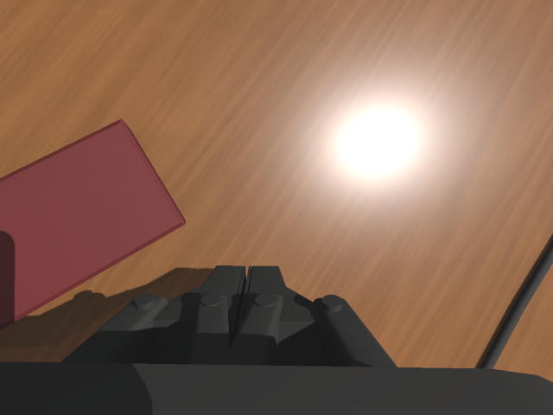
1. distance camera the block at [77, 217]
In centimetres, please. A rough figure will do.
9
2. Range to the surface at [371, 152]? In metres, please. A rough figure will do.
0.13
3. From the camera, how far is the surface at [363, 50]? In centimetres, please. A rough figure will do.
13
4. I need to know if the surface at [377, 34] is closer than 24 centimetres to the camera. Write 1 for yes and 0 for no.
1
